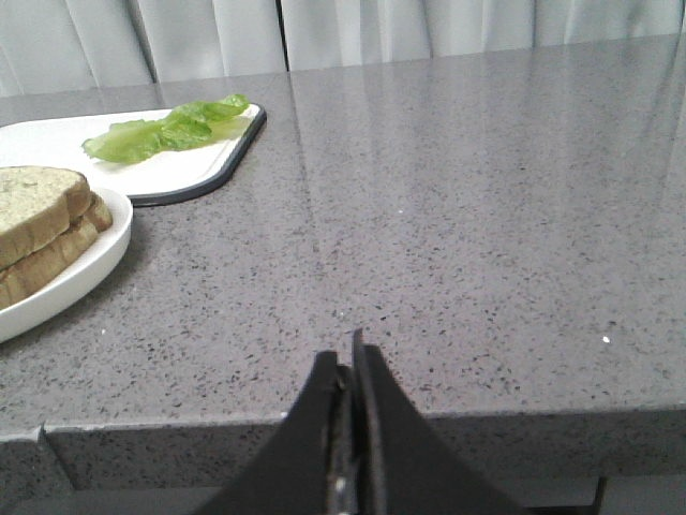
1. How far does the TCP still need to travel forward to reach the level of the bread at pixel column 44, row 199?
Looks like 19.6 cm.
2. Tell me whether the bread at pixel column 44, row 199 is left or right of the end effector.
Left, judging by the image.
